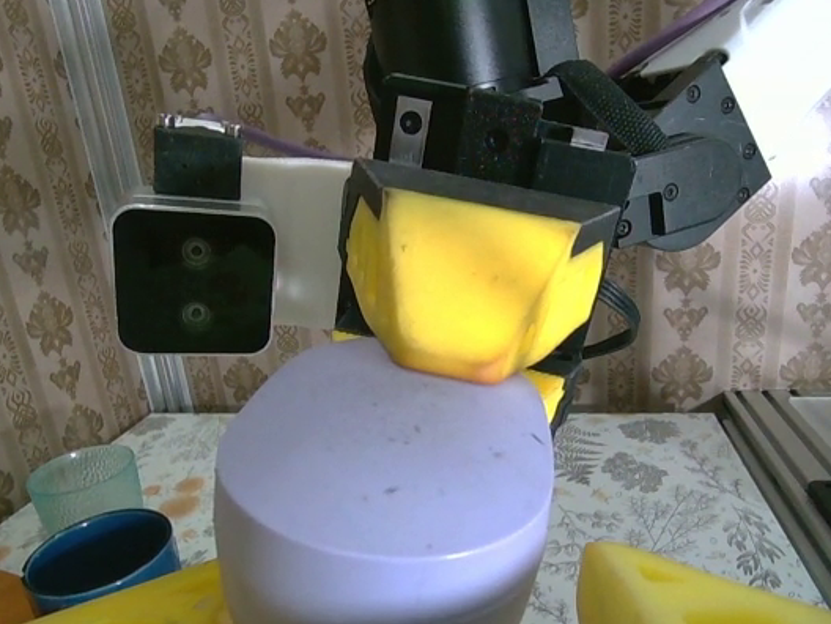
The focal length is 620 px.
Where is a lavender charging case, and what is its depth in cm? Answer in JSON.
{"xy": [386, 519], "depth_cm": 6.0}
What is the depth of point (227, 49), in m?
0.702
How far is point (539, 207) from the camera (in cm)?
11.4
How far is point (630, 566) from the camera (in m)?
0.079
